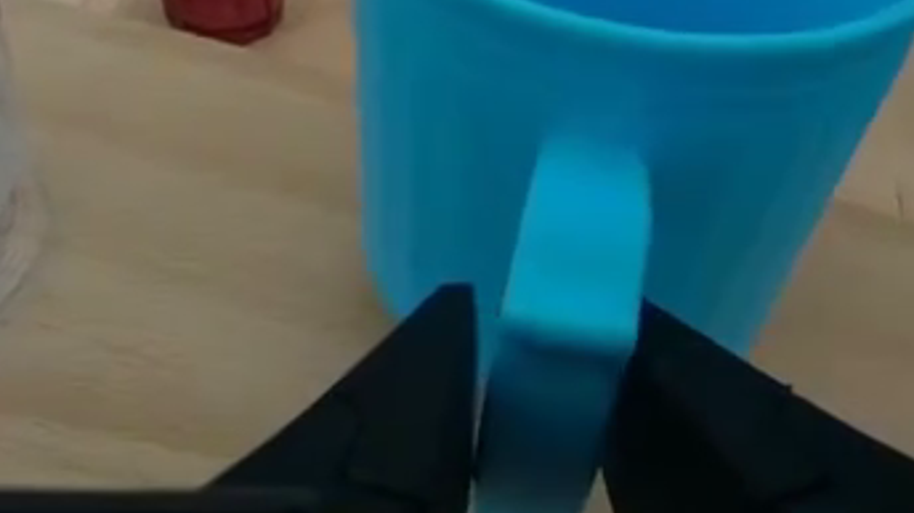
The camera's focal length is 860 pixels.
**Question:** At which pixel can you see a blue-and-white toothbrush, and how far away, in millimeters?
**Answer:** No blue-and-white toothbrush in view

**Question:** Locate the mug and estimate the distance from the camera (millimeters).
**Answer:** 665,46, 94 mm

